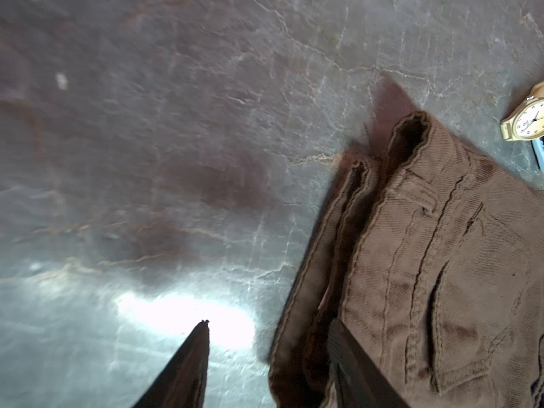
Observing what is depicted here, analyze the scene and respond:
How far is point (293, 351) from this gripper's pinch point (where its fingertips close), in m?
0.071

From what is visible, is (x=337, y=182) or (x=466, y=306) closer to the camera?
(x=337, y=182)

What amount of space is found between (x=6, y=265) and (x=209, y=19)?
133 mm

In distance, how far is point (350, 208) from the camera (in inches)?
5.39

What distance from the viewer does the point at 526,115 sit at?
0.623ft

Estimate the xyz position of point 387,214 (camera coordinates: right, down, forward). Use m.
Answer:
(0.063, 0.005, 0.126)

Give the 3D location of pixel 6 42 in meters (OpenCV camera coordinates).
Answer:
(-0.098, -0.056, 0.084)

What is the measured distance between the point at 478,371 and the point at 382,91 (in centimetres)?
22.1

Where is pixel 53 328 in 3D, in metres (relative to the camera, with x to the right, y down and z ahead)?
(-0.100, 0.053, 0.104)

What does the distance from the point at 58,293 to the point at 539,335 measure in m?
0.402

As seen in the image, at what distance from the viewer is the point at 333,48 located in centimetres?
13.2

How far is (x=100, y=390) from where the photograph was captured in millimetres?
116

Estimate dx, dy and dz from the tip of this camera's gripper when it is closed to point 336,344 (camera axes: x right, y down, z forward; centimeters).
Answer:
(2.5, -0.2, -1.0)

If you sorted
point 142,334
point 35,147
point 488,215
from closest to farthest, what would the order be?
1. point 35,147
2. point 142,334
3. point 488,215

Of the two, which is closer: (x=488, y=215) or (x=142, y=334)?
(x=142, y=334)

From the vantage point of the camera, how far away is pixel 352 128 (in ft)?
0.478

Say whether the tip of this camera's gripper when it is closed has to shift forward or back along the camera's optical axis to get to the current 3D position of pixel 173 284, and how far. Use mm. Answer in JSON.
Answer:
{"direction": "forward", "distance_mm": 26}

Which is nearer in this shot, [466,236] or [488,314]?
[466,236]

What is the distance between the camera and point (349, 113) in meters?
0.143

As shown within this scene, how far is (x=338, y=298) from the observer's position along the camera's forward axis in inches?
5.62

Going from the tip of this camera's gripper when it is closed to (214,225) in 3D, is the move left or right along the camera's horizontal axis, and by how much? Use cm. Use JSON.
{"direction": "left", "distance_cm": 2.9}

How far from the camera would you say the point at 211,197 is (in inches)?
4.75

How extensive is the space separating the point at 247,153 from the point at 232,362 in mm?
119

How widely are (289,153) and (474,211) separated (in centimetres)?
14.7

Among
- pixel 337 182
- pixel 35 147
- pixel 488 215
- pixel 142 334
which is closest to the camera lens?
pixel 35 147

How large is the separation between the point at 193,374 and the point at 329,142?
12.6 cm

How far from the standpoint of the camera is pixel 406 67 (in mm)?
153
